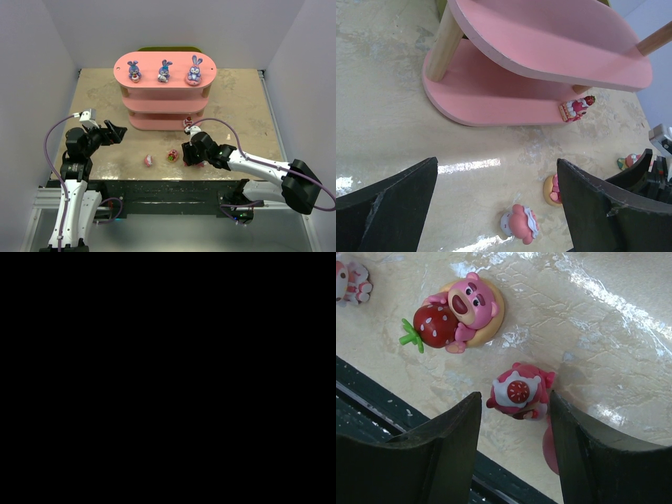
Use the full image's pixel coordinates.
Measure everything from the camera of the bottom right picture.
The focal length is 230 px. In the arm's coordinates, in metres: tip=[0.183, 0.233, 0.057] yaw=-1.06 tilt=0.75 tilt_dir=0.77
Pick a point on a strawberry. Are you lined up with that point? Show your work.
Strawberry: pixel (435, 325)
Where the gripper would land if lowered straight down: (514, 396)
Gap right in the image ≈ -0.052 m
Gap up in the image ≈ 0.045 m
Image right, in the arm's axes = (cos(yaw), sin(yaw)) = (cos(-1.06), sin(-1.06)) = (0.489, -0.872)
Image up, in the arm's axes = (-sin(yaw), cos(yaw)) = (0.872, 0.489)
Move = gap right × image right + gap up × image up = -0.052 × (0.489, -0.872) + 0.045 × (0.872, 0.489) = (0.014, 0.067) m
Goal = tip + move = (0.183, 0.233) + (0.014, 0.067) = (0.197, 0.300) m
Length of the move = √(0.014² + 0.067²) = 0.068 m
Lined up (within 0.02 m)? 0.068 ≥ 0.02, so no
